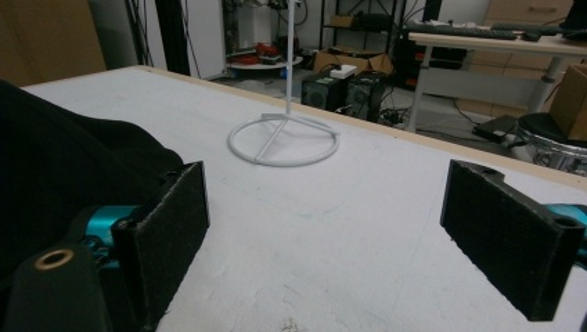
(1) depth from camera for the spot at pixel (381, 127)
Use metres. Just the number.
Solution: 0.442
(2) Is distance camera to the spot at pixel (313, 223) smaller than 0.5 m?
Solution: Yes
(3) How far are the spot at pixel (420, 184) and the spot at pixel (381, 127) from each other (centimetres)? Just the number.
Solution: 15.7
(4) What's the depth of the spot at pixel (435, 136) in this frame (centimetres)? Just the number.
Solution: 199.3
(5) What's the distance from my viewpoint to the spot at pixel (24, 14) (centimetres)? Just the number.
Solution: 148.4
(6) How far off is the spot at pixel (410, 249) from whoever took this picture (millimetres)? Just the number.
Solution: 229
